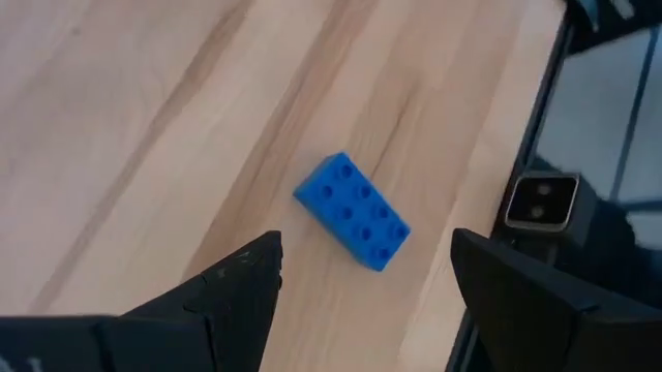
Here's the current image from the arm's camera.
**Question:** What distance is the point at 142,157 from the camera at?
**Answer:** Close to 15.7 cm.

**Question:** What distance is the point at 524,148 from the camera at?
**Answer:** Close to 27.5 cm.

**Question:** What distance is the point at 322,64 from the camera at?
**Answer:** Close to 19.8 cm.

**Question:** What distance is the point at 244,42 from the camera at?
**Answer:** Close to 17.9 cm.

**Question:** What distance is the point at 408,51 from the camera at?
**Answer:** Close to 22.5 cm.

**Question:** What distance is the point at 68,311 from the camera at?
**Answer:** Close to 14.4 cm.

